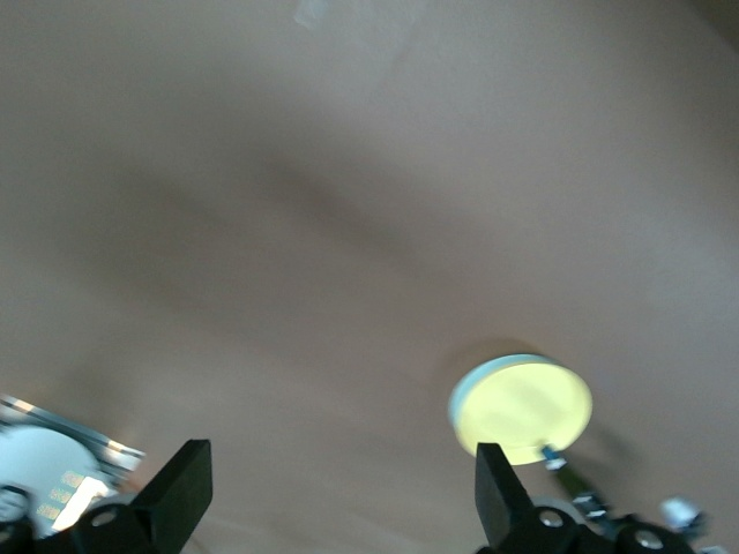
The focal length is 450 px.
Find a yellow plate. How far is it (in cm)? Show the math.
Position in the image: (524, 403)
Edges: (457, 437), (581, 378)
Size in the image = sqrt((581 - 457)**2 + (437 - 378)**2) = 137 px
True size ~ 19.7 cm
Distance = focal length * true size / size in the image = 450 * 19.7 / 137 = 64.7 cm
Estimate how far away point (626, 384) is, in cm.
65.5
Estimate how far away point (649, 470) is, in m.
0.739
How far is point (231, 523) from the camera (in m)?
0.756
